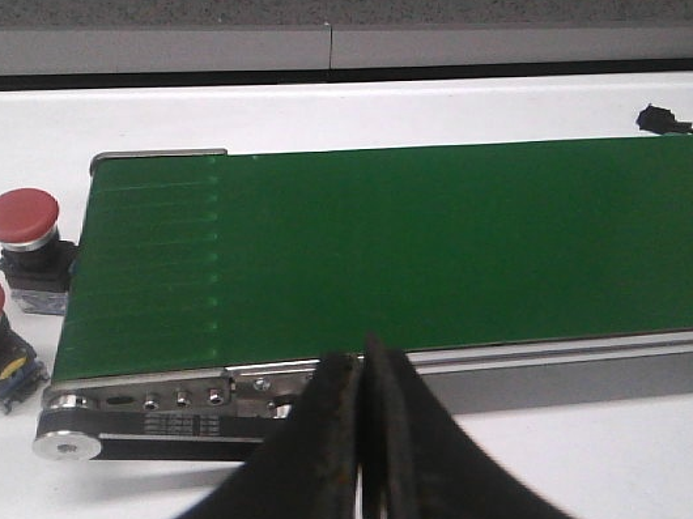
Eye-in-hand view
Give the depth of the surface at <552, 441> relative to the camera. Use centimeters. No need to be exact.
36 centimeters
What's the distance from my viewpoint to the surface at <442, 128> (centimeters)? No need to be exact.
53 centimeters
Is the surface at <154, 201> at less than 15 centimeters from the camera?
No
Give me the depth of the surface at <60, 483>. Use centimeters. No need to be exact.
33 centimeters
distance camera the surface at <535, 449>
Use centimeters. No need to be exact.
35 centimeters
